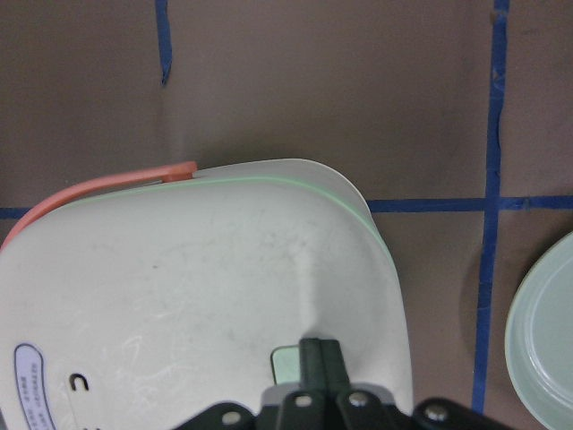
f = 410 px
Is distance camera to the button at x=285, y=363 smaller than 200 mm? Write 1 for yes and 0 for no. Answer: 1
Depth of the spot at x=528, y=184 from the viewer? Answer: Approx. 304 mm.
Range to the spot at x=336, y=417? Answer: Approx. 111 mm.
